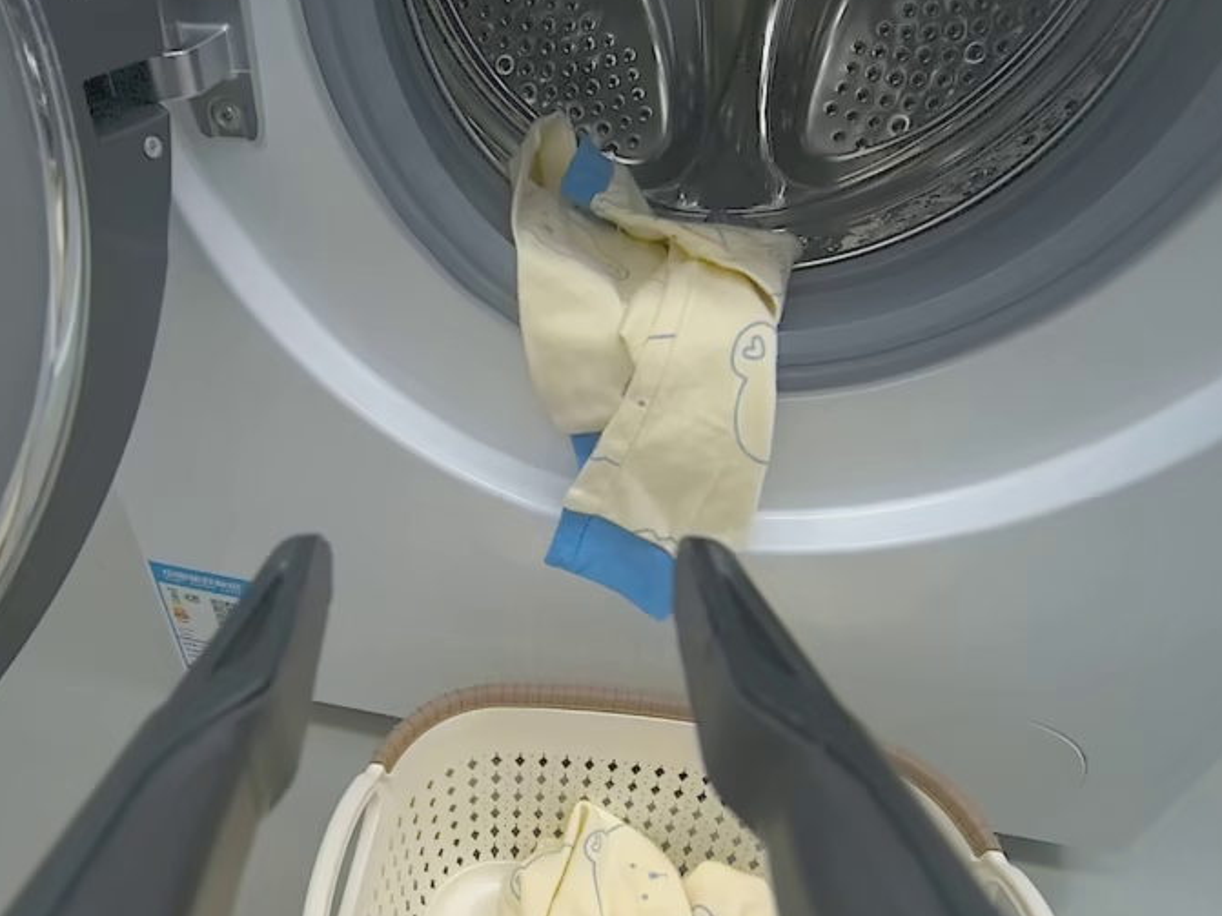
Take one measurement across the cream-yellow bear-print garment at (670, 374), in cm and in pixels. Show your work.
Actual size ≈ 9.9 cm
Opposite edges: (526, 356), (774, 387)
Size in the image = √((774 - 526)² + (387 - 356)²) = 250 px
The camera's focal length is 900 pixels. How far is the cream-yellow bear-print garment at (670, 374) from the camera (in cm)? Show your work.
Depth = focal length × actual size / size in the image = 900 × 9.9 / 250 = 35.6 cm
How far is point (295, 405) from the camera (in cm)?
40.1
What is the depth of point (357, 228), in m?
0.357
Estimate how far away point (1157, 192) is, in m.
0.294
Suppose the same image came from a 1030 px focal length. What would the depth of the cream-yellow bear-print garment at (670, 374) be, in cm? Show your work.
Depth = focal length × actual size / size in the image = 1030 × 9.9 / 250 = 40.8 cm
